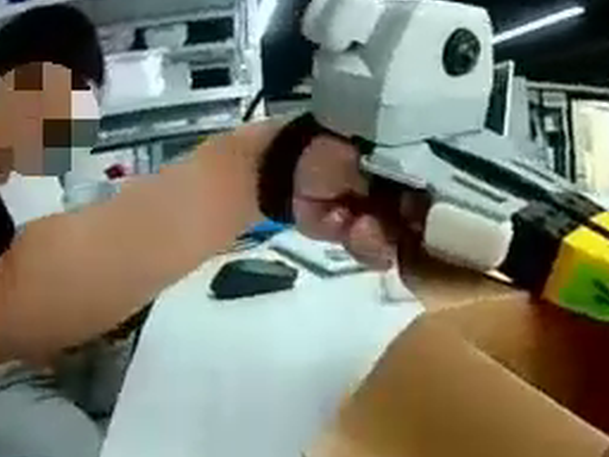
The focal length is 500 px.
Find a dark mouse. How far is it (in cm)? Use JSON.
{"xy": [241, 277], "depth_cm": 55.4}
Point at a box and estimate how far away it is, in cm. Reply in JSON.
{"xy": [591, 455], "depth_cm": 9.6}
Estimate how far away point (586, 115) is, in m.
4.622
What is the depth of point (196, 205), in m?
0.271
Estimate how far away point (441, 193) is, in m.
0.185
